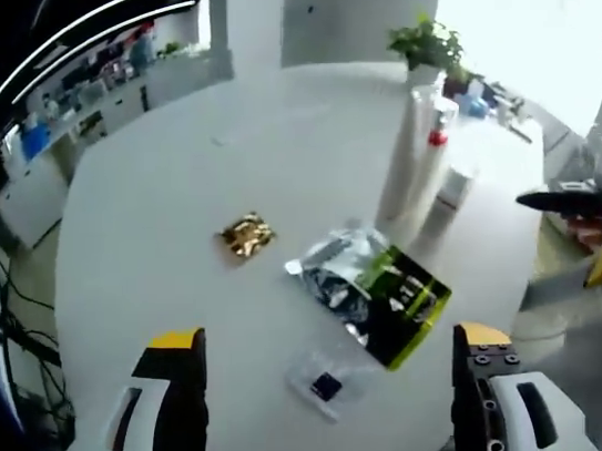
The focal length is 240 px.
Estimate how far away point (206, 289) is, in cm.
23.5
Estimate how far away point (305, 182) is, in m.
0.354
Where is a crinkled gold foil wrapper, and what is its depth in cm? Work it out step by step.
Pixel: (245, 235)
Opposite edges: (229, 250), (264, 222)
Apparent size = sqrt((264 - 229)^2 + (250 - 222)^2) = 45 px
True size: about 5.7 cm
Distance = focal length * true size / apparent size = 240 * 5.7 / 45 = 30.4 cm
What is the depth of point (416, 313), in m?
0.221
